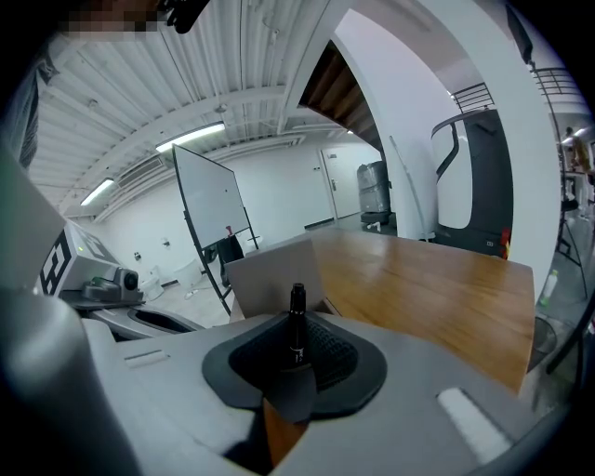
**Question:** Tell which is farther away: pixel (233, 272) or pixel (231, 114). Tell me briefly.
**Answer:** Pixel (231, 114).

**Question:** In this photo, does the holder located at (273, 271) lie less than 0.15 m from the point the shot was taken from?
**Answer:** yes

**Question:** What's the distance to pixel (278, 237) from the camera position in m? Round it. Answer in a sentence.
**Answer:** Pixel (278, 237) sits about 3.4 m away.

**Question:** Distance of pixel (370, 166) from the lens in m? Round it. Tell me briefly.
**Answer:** Roughly 2.0 m.

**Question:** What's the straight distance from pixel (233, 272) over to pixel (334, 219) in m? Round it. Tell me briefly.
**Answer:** Somewhere around 3.8 m.

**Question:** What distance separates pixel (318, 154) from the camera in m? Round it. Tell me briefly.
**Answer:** Looks like 3.4 m.

